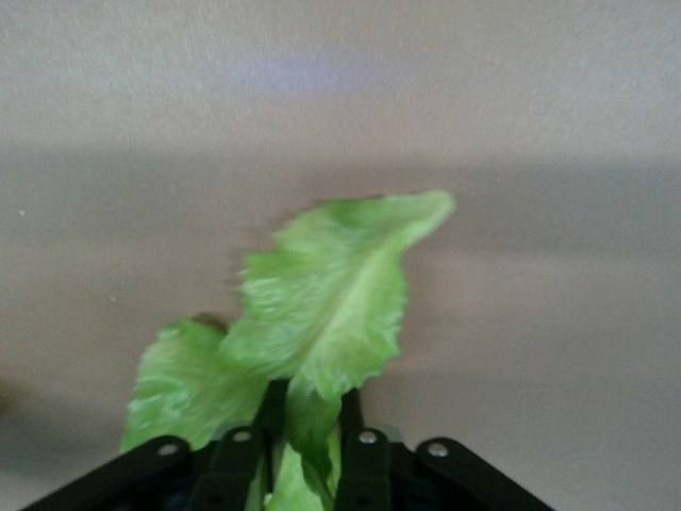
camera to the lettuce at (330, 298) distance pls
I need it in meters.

0.133 m

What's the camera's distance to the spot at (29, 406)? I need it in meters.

0.168 m

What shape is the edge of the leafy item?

Its edge is wavy and uneven, narrowing to a rounded tip at the upper right.

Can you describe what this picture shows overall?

A black two-fingered gripper at the bottom of the view is at some green, leafy lettuce. Behind it is a plain, greyish-beige surface with soft bands of shadow and light. The image is slightly blurry.

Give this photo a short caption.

Green lettuce leaves at a black gripper

